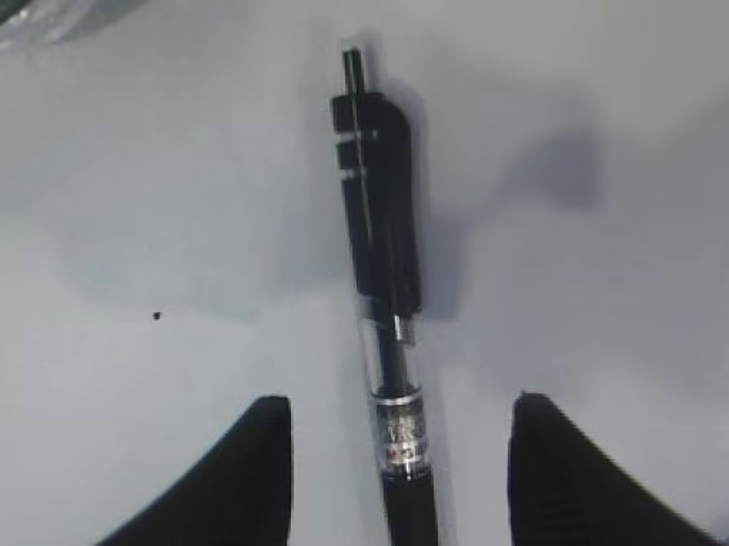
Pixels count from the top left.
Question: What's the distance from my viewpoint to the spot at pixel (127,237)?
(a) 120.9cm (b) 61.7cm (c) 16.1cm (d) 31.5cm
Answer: c

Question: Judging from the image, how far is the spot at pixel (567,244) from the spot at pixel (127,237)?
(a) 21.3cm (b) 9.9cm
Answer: b

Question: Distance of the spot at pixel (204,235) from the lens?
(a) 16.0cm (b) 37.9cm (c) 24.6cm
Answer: a

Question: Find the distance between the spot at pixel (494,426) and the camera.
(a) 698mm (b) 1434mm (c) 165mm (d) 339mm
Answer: c

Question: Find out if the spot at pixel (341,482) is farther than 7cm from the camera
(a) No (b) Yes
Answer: b

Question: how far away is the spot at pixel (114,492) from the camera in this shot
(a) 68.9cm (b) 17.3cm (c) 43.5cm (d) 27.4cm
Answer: b

